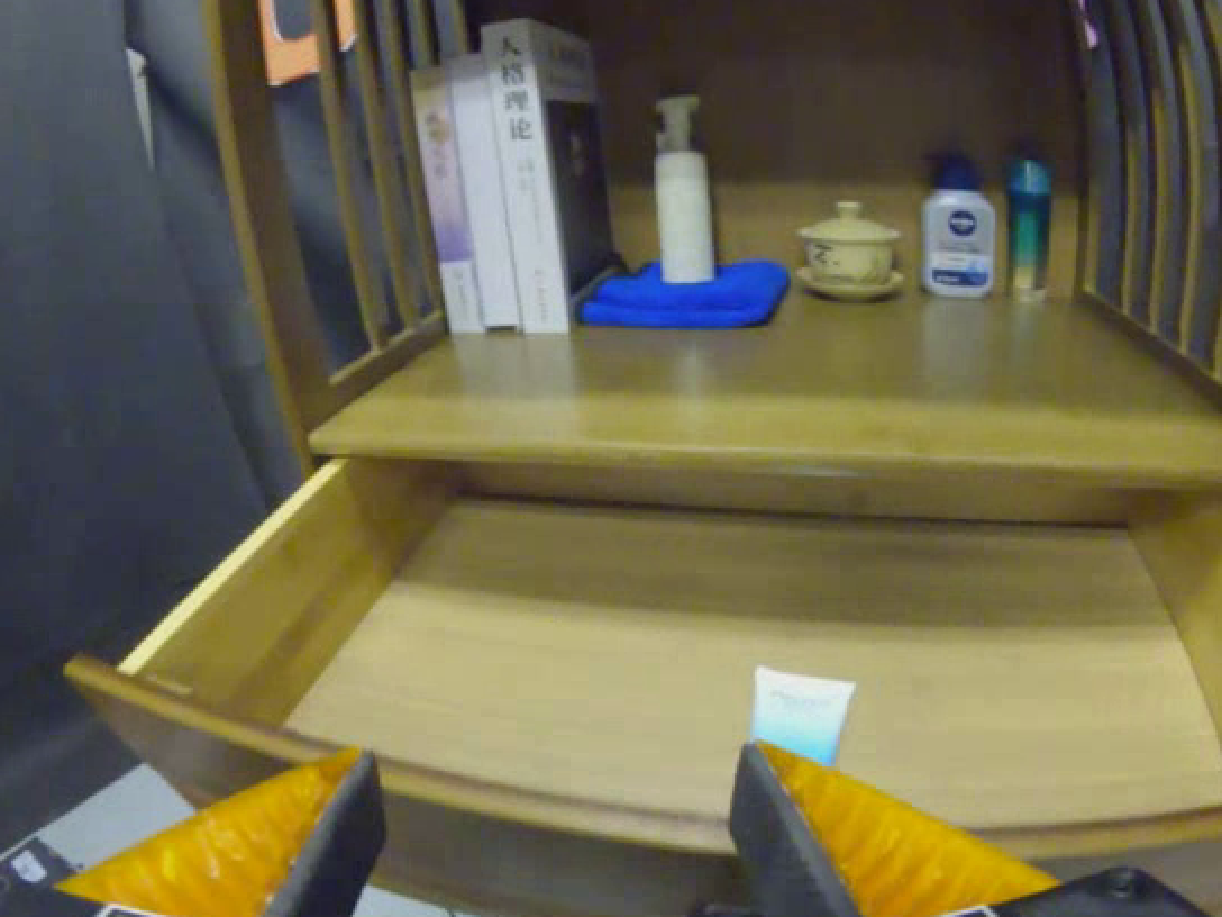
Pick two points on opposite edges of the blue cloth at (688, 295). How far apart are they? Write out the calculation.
Actual span ≈ 15.2 cm
Endpoints: (586, 300), (783, 291)
Apparent span = √((783 − 586)² + (300 − 291)²) = 197 px
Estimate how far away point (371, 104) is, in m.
0.43
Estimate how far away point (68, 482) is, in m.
0.93
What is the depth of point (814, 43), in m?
0.48
